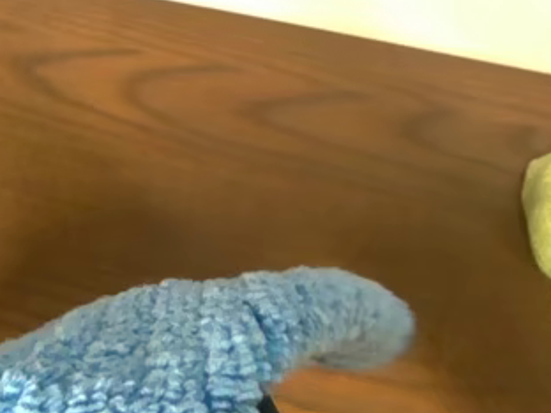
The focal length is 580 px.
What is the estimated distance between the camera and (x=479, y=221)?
1.534 feet

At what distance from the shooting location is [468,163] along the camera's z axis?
0.49m

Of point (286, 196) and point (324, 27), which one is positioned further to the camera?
point (324, 27)

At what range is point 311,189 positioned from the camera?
1.487 feet

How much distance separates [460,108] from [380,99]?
0.229 feet

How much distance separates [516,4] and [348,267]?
0.27 metres

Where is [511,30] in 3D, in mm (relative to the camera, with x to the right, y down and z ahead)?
(206, -156, 529)

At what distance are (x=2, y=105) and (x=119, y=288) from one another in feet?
0.60

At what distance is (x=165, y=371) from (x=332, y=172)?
0.40m

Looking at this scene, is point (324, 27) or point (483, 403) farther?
point (324, 27)

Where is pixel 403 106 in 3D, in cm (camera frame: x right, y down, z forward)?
(10.7, -8.6, 50.3)

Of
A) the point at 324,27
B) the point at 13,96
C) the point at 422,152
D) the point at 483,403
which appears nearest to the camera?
the point at 483,403

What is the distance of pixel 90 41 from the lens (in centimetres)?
47.5

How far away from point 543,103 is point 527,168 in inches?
2.94

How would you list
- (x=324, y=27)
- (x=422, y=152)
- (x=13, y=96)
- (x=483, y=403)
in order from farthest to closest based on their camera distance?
(x=324, y=27) > (x=422, y=152) > (x=13, y=96) > (x=483, y=403)

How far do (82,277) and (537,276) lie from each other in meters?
0.34

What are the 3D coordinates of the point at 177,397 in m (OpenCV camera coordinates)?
(-0.013, 0.024, 0.072)

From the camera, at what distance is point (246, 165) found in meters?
0.45

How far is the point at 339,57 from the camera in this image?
516mm

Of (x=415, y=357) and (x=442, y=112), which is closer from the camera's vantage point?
(x=415, y=357)

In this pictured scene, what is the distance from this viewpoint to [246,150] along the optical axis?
457 millimetres

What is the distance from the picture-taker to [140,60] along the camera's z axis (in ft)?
1.56

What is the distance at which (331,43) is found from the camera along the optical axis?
520 mm
